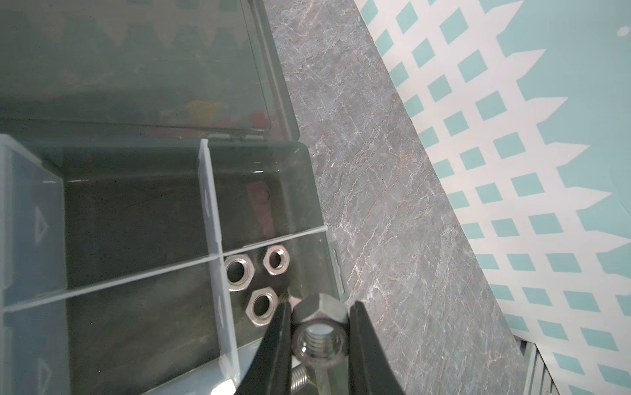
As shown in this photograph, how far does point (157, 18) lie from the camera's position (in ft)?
0.607

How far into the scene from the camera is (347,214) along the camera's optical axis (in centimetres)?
24.6

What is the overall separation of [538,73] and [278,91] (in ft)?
1.056

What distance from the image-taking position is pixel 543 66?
270 mm

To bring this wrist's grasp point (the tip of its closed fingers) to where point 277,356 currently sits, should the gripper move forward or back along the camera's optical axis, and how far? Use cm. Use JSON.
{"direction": "back", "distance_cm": 2.8}

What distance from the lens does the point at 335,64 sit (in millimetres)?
296

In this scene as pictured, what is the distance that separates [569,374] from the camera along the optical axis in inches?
14.72

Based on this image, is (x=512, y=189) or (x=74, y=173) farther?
(x=512, y=189)

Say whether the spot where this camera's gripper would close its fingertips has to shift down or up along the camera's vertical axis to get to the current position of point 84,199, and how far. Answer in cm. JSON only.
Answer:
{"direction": "up", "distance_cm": 4.6}

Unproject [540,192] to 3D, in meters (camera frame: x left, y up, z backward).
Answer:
(-0.316, -0.002, -0.315)

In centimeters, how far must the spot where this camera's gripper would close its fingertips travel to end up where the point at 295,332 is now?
1.4

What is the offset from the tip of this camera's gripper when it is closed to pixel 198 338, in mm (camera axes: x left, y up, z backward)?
(81, -41, -53)

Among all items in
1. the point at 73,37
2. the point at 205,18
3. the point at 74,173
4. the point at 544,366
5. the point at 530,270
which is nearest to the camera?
the point at 74,173

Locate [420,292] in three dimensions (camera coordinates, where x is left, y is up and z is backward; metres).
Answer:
(-0.126, -0.119, -0.277)

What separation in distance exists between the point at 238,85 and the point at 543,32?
35.6 centimetres

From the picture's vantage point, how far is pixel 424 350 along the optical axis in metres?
0.257

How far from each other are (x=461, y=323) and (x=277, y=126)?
344 millimetres

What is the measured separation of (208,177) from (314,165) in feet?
0.424

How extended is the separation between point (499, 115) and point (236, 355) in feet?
1.335

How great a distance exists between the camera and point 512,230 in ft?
1.177

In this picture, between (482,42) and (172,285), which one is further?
(482,42)

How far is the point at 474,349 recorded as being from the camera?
0.305 metres

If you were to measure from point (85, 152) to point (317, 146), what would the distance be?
7.07 inches

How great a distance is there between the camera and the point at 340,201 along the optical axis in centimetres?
24.5

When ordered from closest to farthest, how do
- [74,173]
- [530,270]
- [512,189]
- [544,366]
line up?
[74,173]
[512,189]
[530,270]
[544,366]

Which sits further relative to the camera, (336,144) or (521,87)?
(521,87)

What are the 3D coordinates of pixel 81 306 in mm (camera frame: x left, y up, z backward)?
(134, -61, -124)
